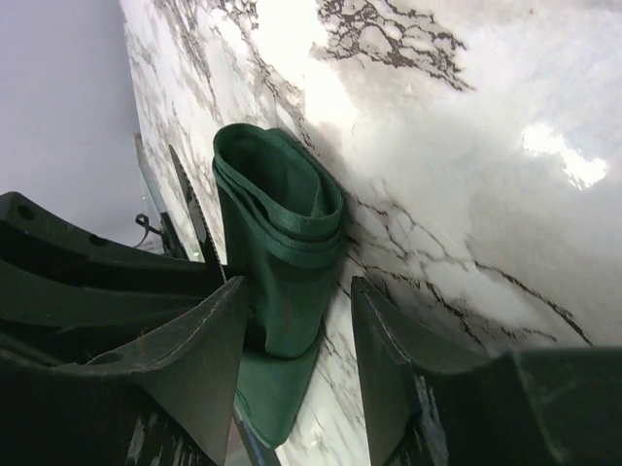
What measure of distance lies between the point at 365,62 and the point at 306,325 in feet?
0.379

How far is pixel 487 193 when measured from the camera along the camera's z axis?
9.6cm

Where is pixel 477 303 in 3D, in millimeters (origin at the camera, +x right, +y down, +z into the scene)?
(46, 19, 107)

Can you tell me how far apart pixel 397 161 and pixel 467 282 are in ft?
0.141

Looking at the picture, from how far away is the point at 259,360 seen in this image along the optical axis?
0.722ft

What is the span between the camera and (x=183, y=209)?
1.534 ft

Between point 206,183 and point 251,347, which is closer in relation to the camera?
point 251,347

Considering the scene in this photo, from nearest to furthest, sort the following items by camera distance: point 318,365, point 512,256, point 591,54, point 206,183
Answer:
point 591,54 → point 512,256 → point 318,365 → point 206,183

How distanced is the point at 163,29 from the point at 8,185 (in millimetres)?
517

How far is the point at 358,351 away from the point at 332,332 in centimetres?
6.2

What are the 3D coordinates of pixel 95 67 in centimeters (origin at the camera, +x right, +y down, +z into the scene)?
(-33.5, -25.8, 58.1)

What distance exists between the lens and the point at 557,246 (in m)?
0.083

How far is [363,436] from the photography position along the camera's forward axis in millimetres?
191

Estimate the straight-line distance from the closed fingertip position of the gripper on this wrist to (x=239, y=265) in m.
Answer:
0.060

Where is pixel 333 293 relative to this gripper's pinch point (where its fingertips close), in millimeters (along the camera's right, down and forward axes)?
(16, 8, 32)

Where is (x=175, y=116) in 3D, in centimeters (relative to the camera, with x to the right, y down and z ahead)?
(-13.6, -11.7, 37.4)

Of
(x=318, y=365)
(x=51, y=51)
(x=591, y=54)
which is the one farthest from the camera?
(x=51, y=51)

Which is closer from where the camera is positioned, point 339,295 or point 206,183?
point 339,295

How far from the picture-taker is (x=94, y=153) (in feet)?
2.238

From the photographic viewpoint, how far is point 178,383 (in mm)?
75

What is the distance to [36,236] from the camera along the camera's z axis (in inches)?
6.39

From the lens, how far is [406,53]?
0.350ft

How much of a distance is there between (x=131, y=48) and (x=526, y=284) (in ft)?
1.860

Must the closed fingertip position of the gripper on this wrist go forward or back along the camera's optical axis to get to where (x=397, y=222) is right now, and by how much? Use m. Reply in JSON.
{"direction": "back", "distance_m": 0.021}

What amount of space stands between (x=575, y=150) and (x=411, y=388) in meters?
0.058

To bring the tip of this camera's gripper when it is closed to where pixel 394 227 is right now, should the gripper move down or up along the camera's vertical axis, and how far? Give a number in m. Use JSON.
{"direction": "up", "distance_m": 0.022}

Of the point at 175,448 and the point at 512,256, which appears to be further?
the point at 512,256
